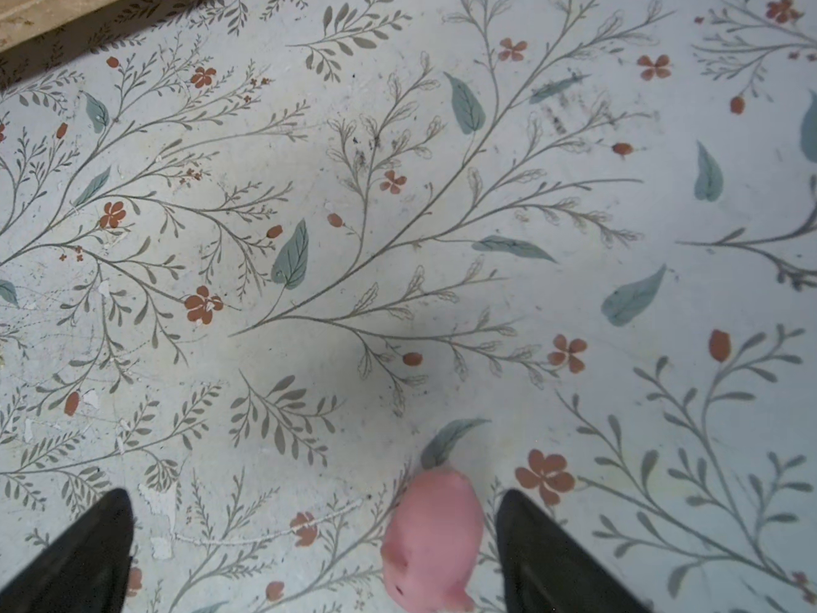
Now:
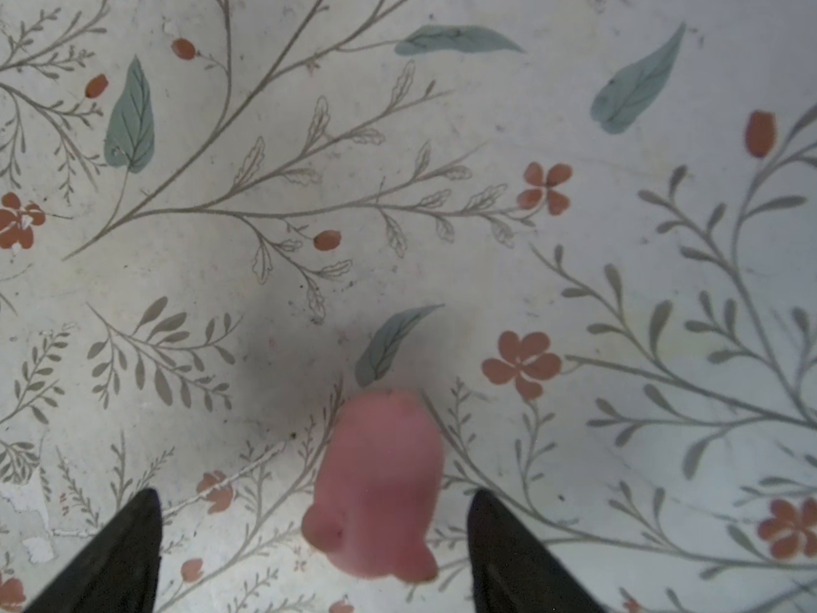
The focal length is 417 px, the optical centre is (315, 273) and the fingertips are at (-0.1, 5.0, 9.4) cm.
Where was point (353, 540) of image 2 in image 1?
[414, 573]
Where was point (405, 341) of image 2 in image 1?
[460, 441]
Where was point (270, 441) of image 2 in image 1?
[351, 497]
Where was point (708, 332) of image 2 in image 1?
[686, 480]
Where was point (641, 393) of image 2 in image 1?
[635, 518]
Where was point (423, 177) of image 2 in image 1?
[483, 330]
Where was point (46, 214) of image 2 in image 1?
[224, 304]
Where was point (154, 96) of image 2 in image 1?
[311, 244]
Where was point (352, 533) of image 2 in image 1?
[414, 567]
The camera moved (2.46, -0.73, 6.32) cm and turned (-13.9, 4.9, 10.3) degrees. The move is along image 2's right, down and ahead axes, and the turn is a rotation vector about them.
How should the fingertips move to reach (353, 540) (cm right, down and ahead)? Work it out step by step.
Same point in image 1: (414, 573)
Lens distortion: small
With the camera's turn undone = (414, 573) rotated by (13.9, -4.9, -10.3) degrees = (404, 421)
Disparity in y = 421 - 540 = -119 px
Pixels from centre = 421 - 273 = 148 px
Depth = (focal length * move down - pixels from centre * move ahead) / disparity = (417 * (-0.73) - 148 * 6.32) / (-119) = (-304.41 - 935.36) / (-119) = -1239.77 / (-119) = 10.4 cm
Right of the camera ~ 1.0 cm
Down from the camera ~ 6.3 cm
From the fingertips = (right, down, depth) - fingertips = (1.0, 6.3, 10.4) - (-0.1, 5.0, 9.4) = (1.1, 1.3, 1.0) cm
Is that point where the fingertips would close? maybe
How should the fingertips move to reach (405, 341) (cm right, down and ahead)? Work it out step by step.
Same point in image 1: (460, 441)
Lens distortion: small, but non-square pixels can throw off triangulation
Depth ~ 12.1 cm
Right of the camera = (x - centre x) * depth / focal length = (405 - 315) * 12.1 / 417 = 2.6 cm
Down from the camera = (y - centre y) * depth / focal length = (341 - 273) * 12.1 / 417 = 2.0 cm
From the fingertips = (right, down, depth) - fingertips = (2.6, 2.0, 12.1) - (-0.1, 5.0, 9.4) = (2.7, -3.0, 2.7) cm
Is that point where the fingertips would close? no
